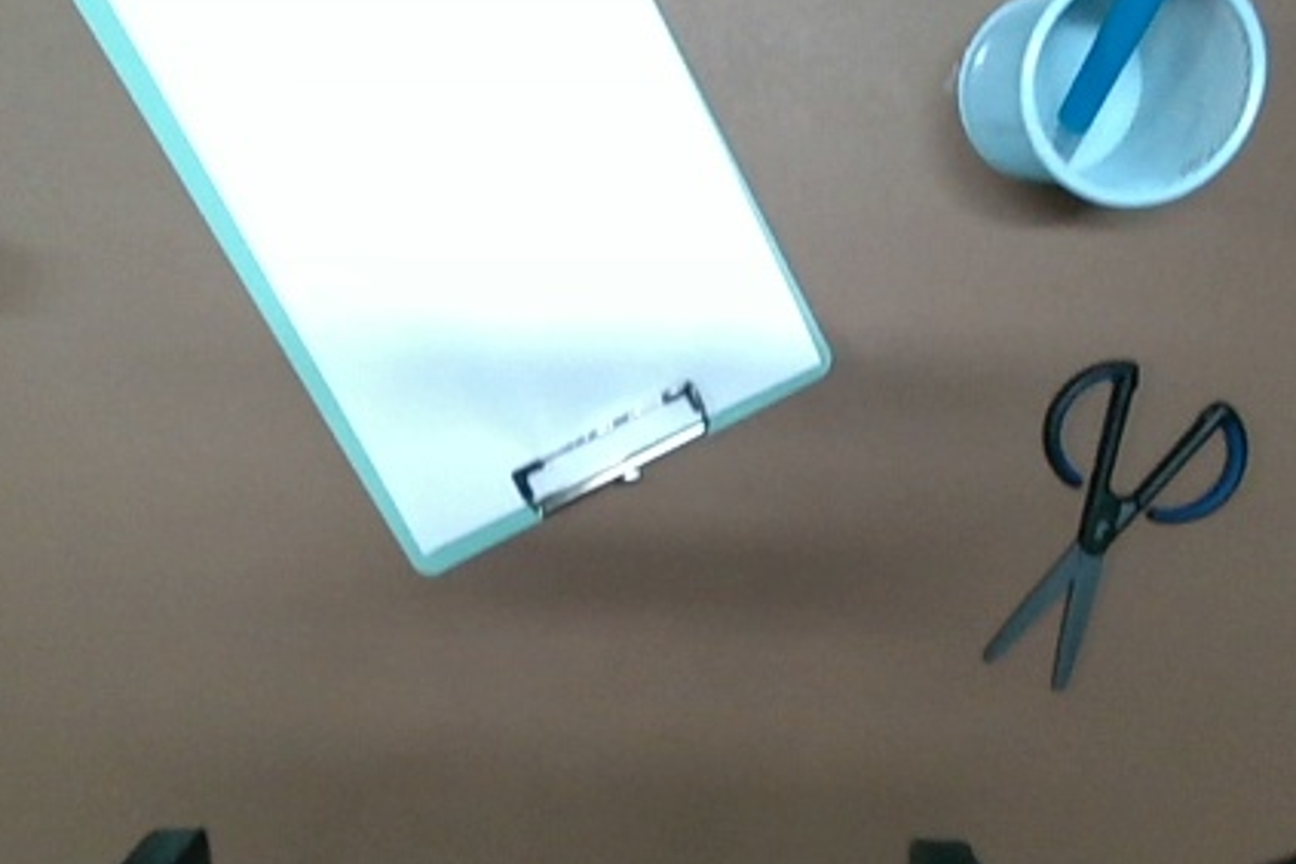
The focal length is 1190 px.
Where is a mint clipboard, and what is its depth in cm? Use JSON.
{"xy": [399, 56], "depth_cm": 51.6}
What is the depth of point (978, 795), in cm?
59.6
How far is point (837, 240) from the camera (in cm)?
53.5
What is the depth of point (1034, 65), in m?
0.425
